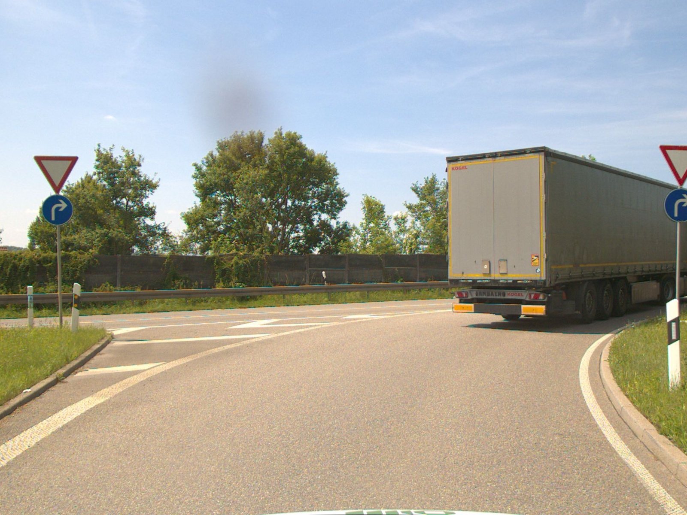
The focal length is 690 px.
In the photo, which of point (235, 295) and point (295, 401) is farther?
point (235, 295)

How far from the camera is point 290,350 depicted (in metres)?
12.2

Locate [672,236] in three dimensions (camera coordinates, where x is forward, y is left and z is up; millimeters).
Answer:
(23604, -11336, 684)

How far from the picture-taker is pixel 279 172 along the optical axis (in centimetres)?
4201

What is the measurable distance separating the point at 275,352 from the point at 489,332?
5.75 meters

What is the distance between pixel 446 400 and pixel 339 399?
46.6 inches

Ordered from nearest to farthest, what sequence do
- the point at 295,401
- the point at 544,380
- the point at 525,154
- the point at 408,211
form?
the point at 295,401, the point at 544,380, the point at 525,154, the point at 408,211

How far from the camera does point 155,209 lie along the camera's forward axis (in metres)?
40.1

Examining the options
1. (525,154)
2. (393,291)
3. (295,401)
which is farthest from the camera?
(393,291)

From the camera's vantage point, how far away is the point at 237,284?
2840 cm

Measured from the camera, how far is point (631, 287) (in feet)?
66.2

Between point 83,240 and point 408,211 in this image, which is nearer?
point 408,211

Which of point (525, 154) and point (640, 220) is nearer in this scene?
point (525, 154)

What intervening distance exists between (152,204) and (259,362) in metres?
31.5

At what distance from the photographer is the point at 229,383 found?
343 inches

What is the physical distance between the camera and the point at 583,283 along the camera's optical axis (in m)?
17.1

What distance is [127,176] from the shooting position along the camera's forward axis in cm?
3930

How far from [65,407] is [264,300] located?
21371 mm

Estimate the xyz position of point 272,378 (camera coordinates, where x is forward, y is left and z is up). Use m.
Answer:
(9.08, 0.93, -1.50)

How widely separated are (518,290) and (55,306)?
16.1 m

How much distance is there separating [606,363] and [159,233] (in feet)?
106

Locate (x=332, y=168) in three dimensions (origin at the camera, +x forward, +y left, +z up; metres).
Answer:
(43.35, 0.67, 5.28)

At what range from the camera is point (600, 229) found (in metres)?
17.9
